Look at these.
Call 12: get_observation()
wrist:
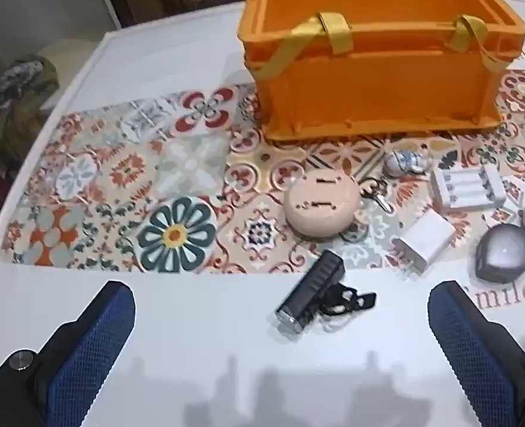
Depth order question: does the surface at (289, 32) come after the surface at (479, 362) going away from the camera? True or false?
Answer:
true
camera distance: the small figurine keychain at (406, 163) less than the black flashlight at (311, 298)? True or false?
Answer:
false
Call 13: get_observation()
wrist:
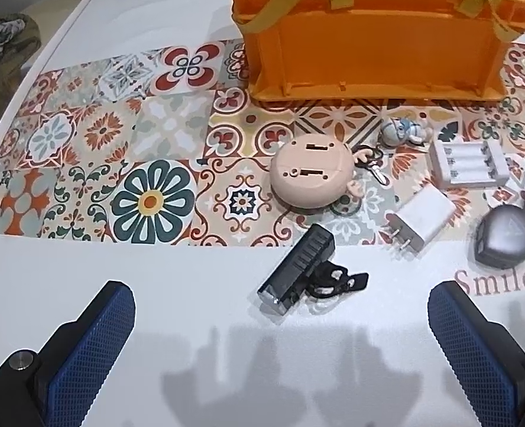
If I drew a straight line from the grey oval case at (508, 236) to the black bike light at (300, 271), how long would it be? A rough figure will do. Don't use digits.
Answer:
one hundred seventy-five millimetres
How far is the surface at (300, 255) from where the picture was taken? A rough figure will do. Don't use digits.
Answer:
two hundred seventy-two millimetres
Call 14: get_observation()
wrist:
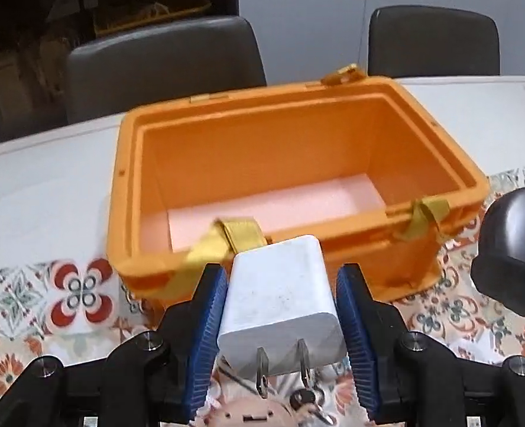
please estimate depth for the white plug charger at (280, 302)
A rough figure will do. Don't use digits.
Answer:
one hundred six millimetres
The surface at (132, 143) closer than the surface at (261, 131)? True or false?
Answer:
true
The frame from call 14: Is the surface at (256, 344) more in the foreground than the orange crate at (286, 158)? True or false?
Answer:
true
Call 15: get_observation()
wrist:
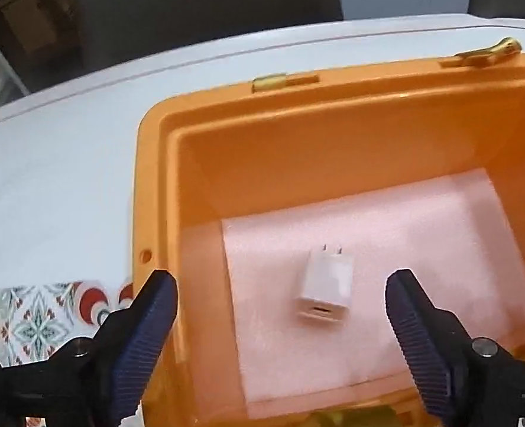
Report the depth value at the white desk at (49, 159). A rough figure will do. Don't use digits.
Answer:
three hundred ninety-two millimetres
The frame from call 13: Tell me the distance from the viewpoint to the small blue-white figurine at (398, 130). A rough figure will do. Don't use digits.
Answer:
three hundred fourteen millimetres
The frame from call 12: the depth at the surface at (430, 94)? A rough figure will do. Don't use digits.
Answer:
three hundred forty-eight millimetres
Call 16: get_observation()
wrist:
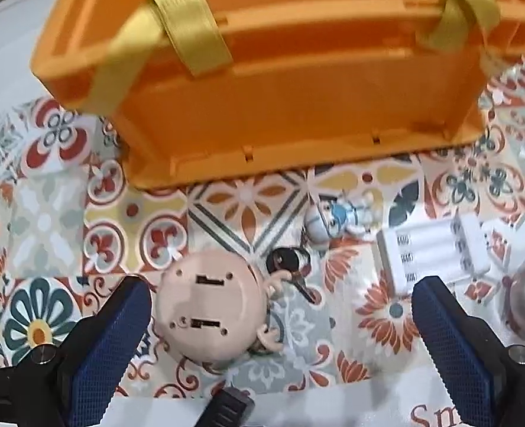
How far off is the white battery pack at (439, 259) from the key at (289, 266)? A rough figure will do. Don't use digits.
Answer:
one hundred five millimetres
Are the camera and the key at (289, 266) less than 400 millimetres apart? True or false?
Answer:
true
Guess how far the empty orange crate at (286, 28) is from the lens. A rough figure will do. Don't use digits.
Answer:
one hundred forty-two millimetres
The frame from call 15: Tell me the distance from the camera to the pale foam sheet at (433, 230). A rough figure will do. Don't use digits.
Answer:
two hundred eighty-eight millimetres
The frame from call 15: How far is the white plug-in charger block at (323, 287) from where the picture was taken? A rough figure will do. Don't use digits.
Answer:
two hundred fifty-five millimetres
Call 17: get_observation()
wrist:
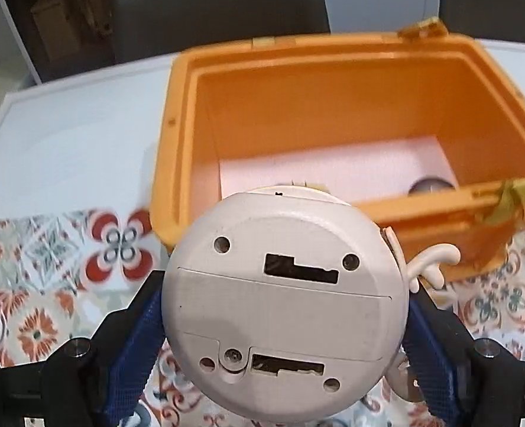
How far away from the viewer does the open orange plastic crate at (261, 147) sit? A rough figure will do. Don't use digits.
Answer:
three hundred eighty-two millimetres
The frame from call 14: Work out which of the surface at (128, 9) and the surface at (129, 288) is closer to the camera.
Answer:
the surface at (129, 288)
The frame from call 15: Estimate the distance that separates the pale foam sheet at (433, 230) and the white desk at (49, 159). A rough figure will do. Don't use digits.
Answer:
four hundred thirty-one millimetres
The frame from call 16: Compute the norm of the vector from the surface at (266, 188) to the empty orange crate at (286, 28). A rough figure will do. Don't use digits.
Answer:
one hundred forty-three millimetres
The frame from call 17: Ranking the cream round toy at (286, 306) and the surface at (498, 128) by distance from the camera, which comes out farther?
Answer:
the surface at (498, 128)
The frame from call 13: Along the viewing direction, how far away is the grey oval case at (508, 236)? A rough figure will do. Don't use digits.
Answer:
two hundred fifty-one millimetres
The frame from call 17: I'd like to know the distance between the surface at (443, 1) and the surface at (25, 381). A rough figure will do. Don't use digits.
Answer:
seven hundred nineteen millimetres
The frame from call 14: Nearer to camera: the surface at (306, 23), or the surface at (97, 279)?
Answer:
the surface at (97, 279)
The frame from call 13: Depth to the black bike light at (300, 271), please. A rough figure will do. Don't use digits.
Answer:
two hundred sixty-five millimetres
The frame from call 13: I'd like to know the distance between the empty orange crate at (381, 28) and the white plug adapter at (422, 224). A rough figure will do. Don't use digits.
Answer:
one hundred seventy-five millimetres
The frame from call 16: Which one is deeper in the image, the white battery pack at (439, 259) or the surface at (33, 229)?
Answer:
the surface at (33, 229)
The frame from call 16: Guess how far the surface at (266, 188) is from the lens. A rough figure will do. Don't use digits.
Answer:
two hundred seventy-one millimetres
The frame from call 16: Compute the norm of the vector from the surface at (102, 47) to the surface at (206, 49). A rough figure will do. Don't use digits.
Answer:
fifty millimetres
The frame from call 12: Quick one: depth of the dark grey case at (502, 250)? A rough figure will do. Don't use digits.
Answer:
two hundred seventy-three millimetres
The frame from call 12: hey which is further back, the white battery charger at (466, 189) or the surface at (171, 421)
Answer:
the white battery charger at (466, 189)
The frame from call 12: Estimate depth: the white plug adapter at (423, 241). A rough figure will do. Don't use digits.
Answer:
two hundred ninety-seven millimetres
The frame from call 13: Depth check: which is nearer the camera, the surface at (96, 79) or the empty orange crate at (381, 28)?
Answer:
the empty orange crate at (381, 28)
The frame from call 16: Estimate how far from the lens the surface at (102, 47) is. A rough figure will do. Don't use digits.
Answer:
one hundred forty-three millimetres
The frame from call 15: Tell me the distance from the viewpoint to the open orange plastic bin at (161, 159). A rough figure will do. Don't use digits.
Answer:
one hundred ninety-four millimetres
